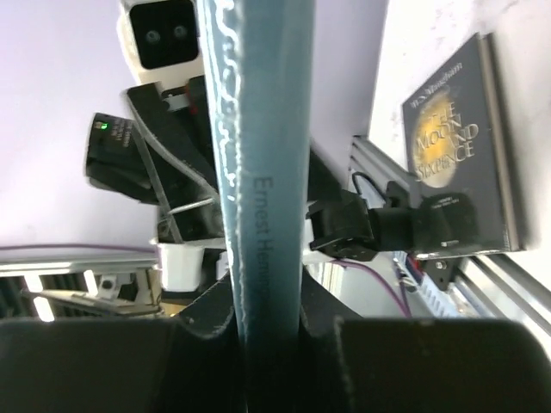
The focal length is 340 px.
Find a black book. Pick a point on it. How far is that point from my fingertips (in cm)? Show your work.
Where the fingertips would meet: at (269, 254), depth ≈ 14.9 cm
Black book: at (461, 198), depth ≈ 34.7 cm
Ahead = object depth − fingertip depth = 34.7 − 14.9 = 19.8 cm
Right of the fingertips ≈ 19.7 cm
Down from the fingertips ≈ -3.0 cm
Total distance = √(ahead² + right² + down²) = √(19.8² + 19.7² + (-3.0)²) = 28.1 cm
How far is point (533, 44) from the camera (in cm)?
28.7
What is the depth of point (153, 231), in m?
0.79
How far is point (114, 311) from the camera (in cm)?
67.7
